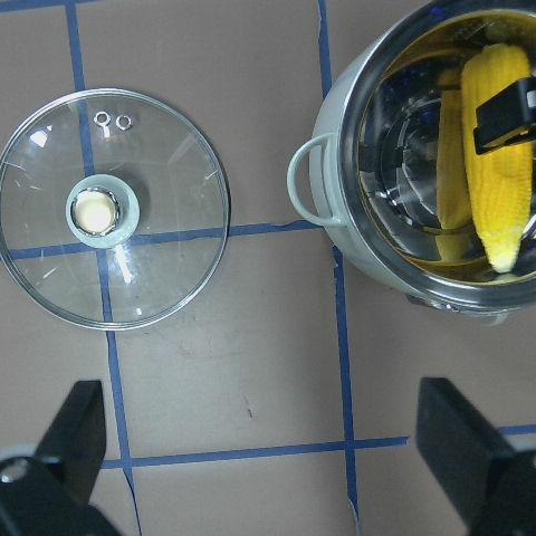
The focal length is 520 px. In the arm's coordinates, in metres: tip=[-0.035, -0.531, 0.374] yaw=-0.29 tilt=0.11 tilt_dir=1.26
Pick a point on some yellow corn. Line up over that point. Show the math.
Yellow corn: at (497, 173)
Spot straight below the gripper: (241, 268)
Offset right in the image ≈ 0.198 m
Offset up in the image ≈ 0.084 m
Image right, in the arm's axes = (cos(yaw), sin(yaw)) = (cos(-0.29), sin(-0.29)) = (0.958, -0.286)
Image up, in the arm's axes = (-sin(yaw), cos(yaw)) = (0.286, 0.958)
Move = offset right × image right + offset up × image up = 0.198 × (0.958, -0.286) + 0.084 × (0.286, 0.958) = (0.214, 0.024) m
Goal = tip + move = (-0.035, -0.531) + (0.214, 0.024) = (0.179, -0.507) m
Distance to move = √(0.214² + 0.024²) = 0.215 m
Lined up already (within 0.02 m)? 0.215 ≥ 0.02, so no
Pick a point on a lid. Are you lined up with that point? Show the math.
Lid: at (109, 211)
Spot straight below the gripper: (241, 268)
Offset right in the image ≈ -0.116 m
Offset up in the image ≈ 0.058 m
Image right, in the arm's axes = (cos(yaw), sin(yaw)) = (cos(-0.29), sin(-0.29)) = (0.958, -0.286)
Image up, in the arm's axes = (-sin(yaw), cos(yaw)) = (0.286, 0.958)
Move = offset right × image right + offset up × image up = -0.116 × (0.958, -0.286) + 0.058 × (0.286, 0.958) = (-0.095, 0.089) m
Goal = tip + move = (-0.035, -0.531) + (-0.095, 0.089) = (-0.130, -0.442) m
Distance to move = √((-0.095)² + 0.089²) = 0.130 m
Lined up (within 0.02 m)? 0.130 ≥ 0.02, so no
